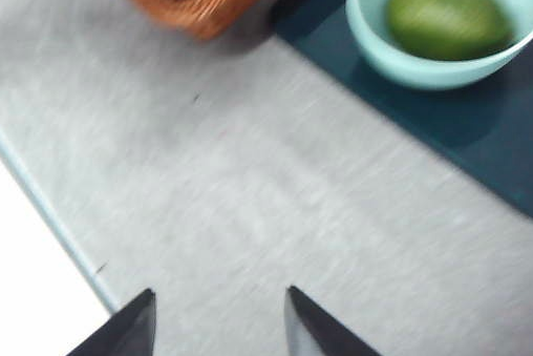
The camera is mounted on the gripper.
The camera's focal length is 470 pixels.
<question>Would a straight-line move of 100 millimetres from the gripper's fingertips be enough to reach the dark tray seen at (486, 125)? Return a boolean.</question>
<answer>false</answer>
<question>Please indicate whether the green avocado is to the left or right of the robot's gripper in the image.</question>
<answer>right</answer>
<question>In the image, to move the dark tray seen at (486, 125) to the green avocado, is the direction down or up?</question>
<answer>up</answer>
